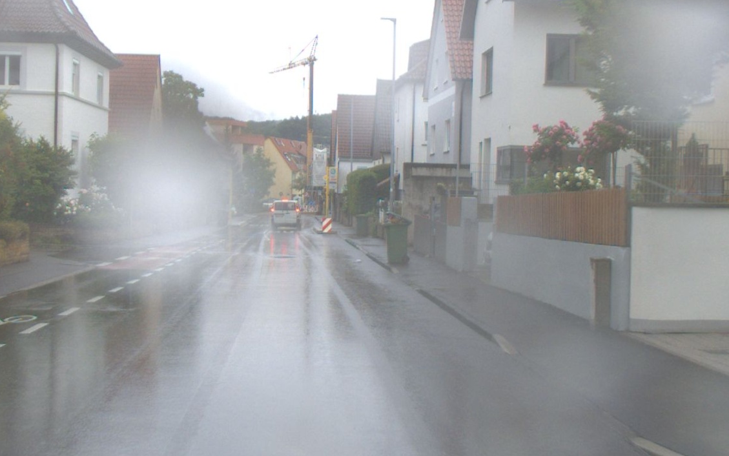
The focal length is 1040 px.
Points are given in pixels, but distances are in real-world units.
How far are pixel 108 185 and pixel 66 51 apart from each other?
5.91 metres

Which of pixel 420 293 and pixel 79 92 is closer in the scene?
pixel 420 293

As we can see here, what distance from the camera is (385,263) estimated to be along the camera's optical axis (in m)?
27.6

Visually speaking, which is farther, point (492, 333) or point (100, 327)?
point (100, 327)

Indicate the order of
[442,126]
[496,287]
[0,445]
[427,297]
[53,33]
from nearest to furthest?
[0,445] → [427,297] → [496,287] → [53,33] → [442,126]

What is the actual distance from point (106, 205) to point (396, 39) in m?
12.7

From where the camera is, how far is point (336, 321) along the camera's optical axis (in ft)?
188

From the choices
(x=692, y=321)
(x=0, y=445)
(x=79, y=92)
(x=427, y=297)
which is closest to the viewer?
(x=0, y=445)

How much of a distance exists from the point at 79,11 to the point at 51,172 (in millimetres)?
11313

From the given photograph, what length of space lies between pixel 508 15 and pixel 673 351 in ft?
65.3

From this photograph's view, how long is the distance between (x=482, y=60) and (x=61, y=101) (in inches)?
607

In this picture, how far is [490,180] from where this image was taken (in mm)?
32856

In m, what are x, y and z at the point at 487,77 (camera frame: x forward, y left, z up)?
(33.64, -3.93, 4.59)

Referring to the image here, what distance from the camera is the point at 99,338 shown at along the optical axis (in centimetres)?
4514

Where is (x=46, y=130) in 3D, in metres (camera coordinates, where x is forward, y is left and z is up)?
(37.64, 11.69, 3.42)

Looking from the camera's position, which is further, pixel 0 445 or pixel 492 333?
pixel 492 333

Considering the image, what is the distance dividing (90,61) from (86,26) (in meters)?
3.32

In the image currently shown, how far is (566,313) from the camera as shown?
1423cm

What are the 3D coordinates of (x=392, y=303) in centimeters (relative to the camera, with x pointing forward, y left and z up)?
(2730, -73, -186)

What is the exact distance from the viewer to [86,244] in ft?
116

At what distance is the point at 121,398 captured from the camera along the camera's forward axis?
8.27 meters

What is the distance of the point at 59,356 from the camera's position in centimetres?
3782

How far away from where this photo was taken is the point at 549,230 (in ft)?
53.2
